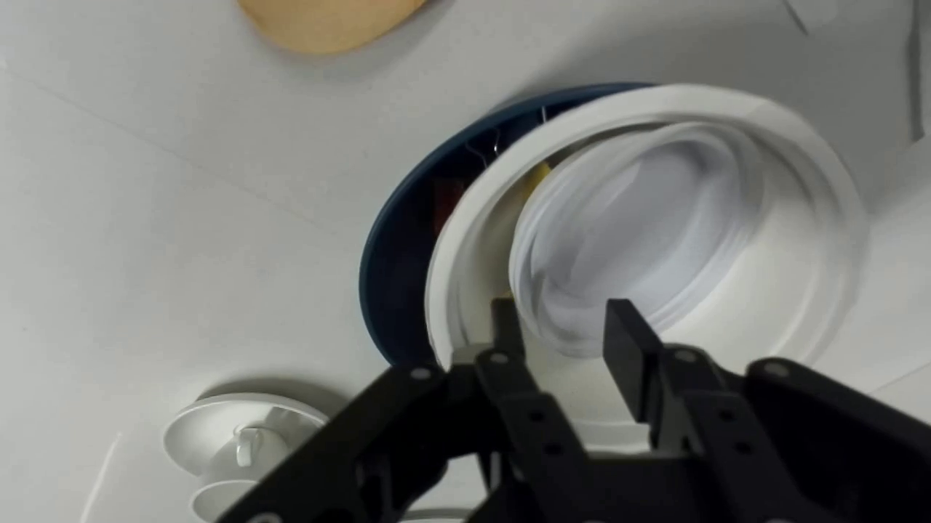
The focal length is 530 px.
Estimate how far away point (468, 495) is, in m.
0.46
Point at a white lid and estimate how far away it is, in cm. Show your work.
Position in the image: (647, 225)
Edge pixels: (510, 282), (765, 185)
Size in the image = √((765 - 510)² + (282 - 185)²) = 273 px
Actual size ≈ 9.7 cm
Distance from the camera = focal length × actual size / size in the image = 530 × 9.7 / 273 = 18.8 cm
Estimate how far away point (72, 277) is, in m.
0.28
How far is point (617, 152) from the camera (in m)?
0.18
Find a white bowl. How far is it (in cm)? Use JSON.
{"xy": [779, 304], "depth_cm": 20.9}
